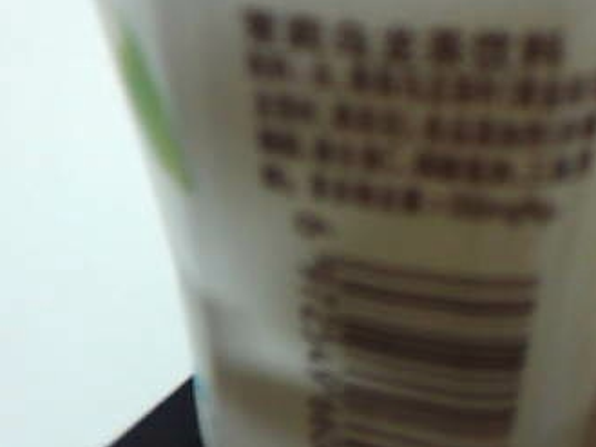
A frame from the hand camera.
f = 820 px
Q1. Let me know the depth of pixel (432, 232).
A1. Somewhere near 2.4 in.

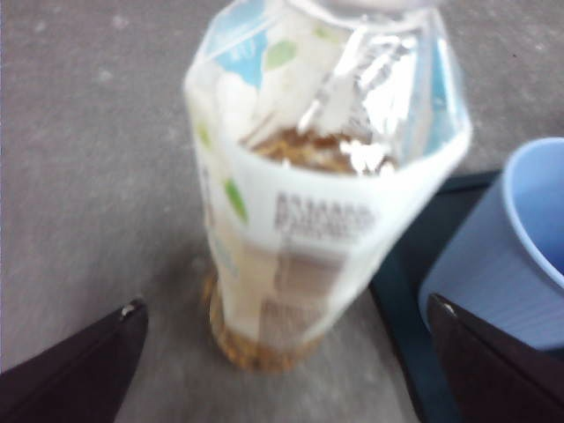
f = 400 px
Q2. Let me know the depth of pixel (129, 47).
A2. Somewhere near 13.2 in.

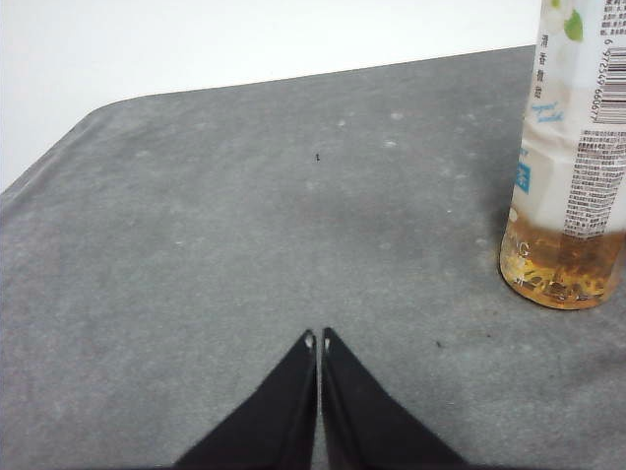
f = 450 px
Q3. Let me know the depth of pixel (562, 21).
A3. Somewhere near 7.0 in.

